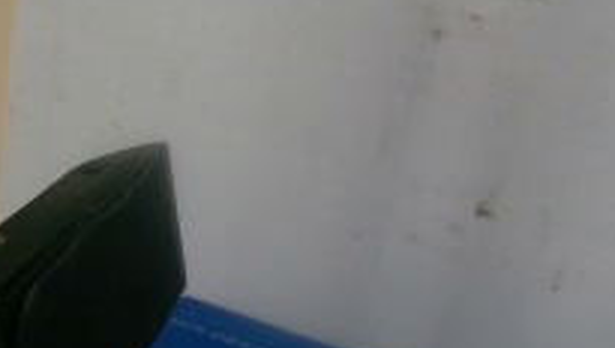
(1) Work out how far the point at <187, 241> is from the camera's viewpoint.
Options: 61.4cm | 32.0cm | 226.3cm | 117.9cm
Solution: 32.0cm
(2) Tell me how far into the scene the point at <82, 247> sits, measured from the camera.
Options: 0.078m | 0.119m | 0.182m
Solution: 0.078m
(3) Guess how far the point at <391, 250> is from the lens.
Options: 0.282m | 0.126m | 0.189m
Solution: 0.282m
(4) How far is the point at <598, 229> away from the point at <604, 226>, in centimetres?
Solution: 0.3cm
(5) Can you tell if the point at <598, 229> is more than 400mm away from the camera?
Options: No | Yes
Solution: No
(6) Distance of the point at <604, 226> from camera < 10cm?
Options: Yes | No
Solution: No
